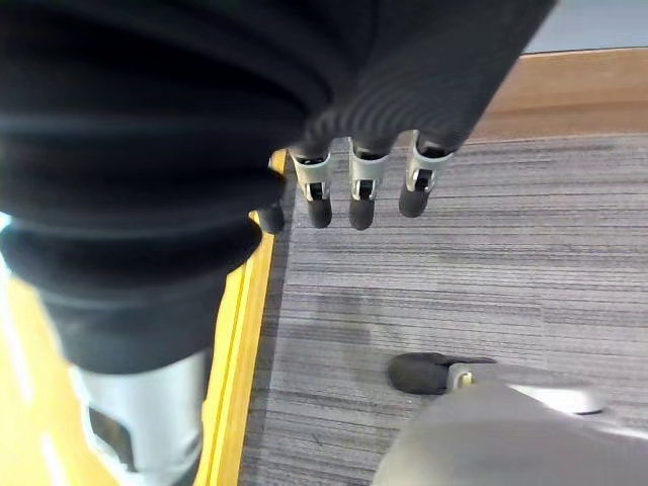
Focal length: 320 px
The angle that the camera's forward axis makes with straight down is 19 deg.
